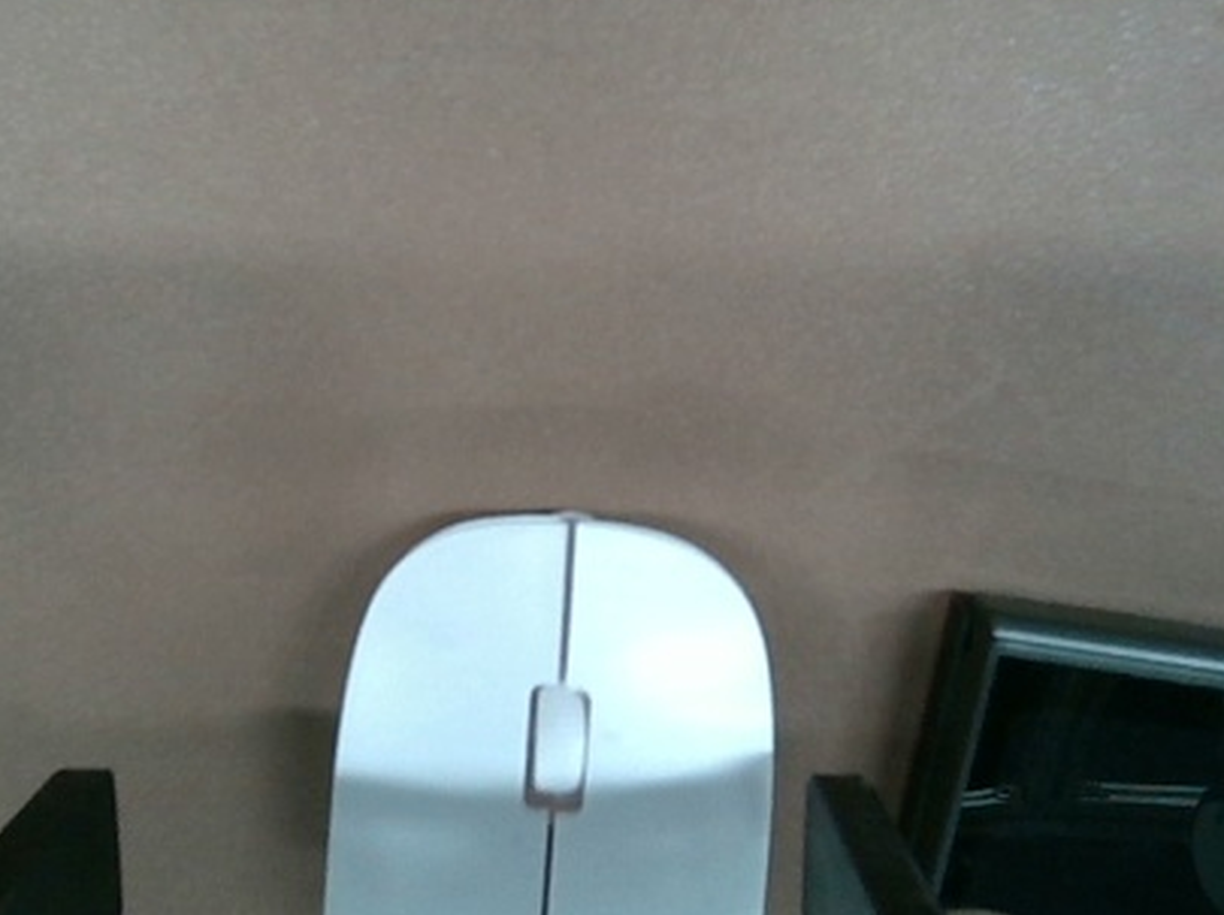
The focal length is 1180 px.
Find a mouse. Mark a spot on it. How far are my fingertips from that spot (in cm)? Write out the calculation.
Where the fingertips would meet: pixel (462, 845), depth ≈ 16.4 cm
Mouse: pixel (557, 720), depth ≈ 14.7 cm
Ahead = object depth - fingertip depth = 14.7 - 16.4 = -1.7 cm
Right of the fingertips ≈ 1.3 cm
Down from the fingertips ≈ -2.2 cm
Total distance = sqrt(ahead^2 + right^2 + down^2) = sqrt((-1.7)^2 + 1.3^2 + (-2.2)^2) = 3.1 cm
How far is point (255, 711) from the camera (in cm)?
16.9
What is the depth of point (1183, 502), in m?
0.160
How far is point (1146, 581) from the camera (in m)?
0.162
